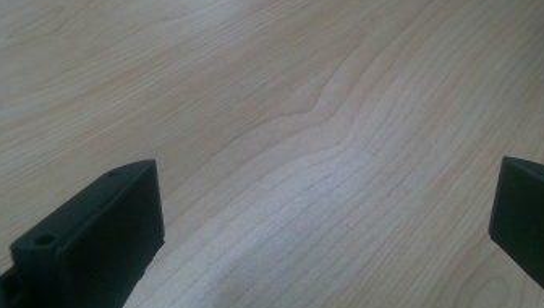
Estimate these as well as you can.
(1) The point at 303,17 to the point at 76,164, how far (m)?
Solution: About 0.154 m, straight-line.
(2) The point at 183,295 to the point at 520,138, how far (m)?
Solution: About 0.182 m, straight-line.
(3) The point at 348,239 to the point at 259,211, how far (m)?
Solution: About 0.042 m, straight-line.
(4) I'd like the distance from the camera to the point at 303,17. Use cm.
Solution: About 22.1 cm from the camera.
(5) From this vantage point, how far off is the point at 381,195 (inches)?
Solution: It's 6.5 in away.
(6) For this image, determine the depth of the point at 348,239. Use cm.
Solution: Somewhere near 15.6 cm.
